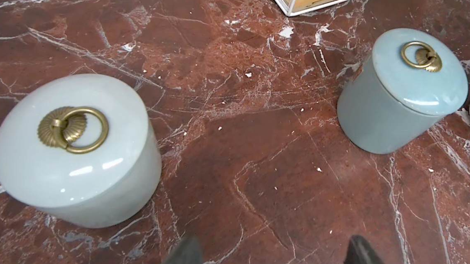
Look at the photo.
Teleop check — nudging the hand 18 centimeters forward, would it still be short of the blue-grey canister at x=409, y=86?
No
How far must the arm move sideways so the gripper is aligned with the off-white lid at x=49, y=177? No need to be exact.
11 centimeters to the left
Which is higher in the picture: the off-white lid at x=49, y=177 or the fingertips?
The off-white lid at x=49, y=177
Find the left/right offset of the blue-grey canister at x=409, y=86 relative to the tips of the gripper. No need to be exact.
10 centimeters to the right
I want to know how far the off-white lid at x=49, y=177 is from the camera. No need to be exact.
14 centimeters
